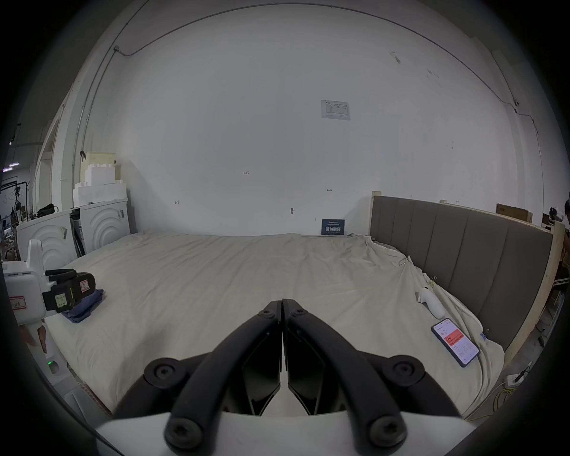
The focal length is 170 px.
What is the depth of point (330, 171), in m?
1.147
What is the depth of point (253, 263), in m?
0.736
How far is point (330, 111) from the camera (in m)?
1.039
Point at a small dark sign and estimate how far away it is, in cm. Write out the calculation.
Position in the image: (329, 227)
Endpoints: (321, 227), (344, 227)
Span in pixels = 344 − 321 = 23 px
Real span ≈ 17.6 cm
Depth = focal length × real span / span in pixels = 170 × 17.6 / 23 = 130.1 cm
